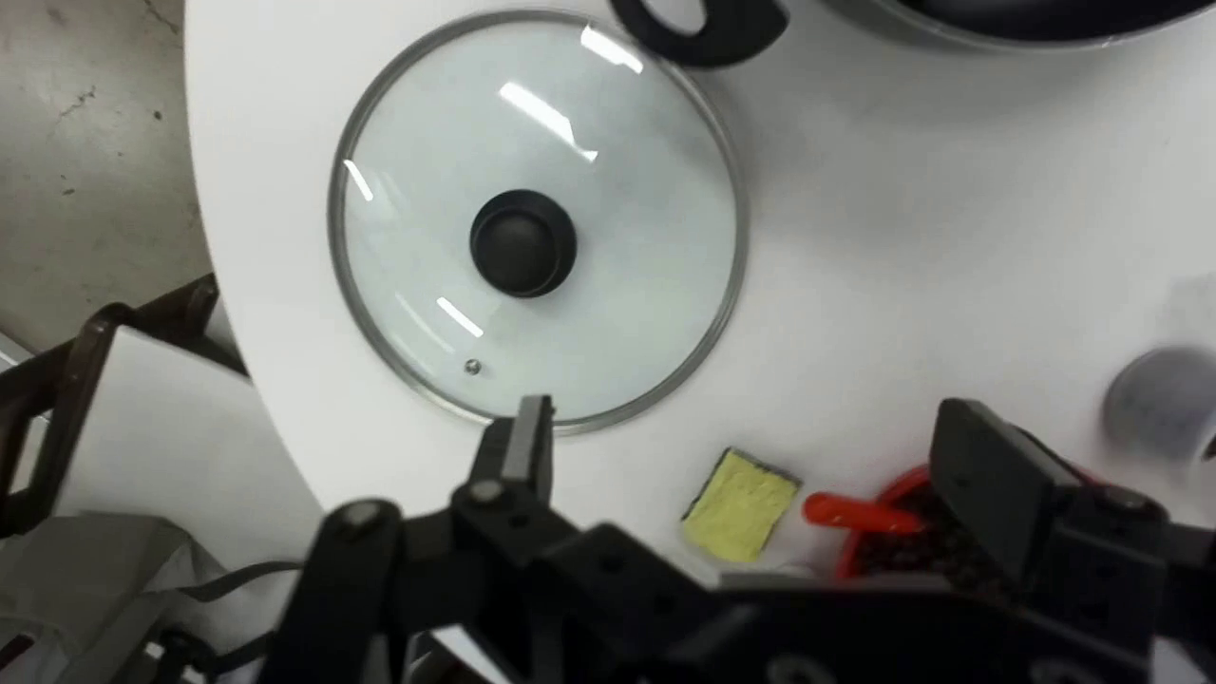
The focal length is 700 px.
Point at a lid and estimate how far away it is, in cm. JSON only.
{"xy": [538, 231], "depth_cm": 36.6}
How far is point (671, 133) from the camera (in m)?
0.39
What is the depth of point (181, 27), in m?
1.13
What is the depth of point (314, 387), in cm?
46.5
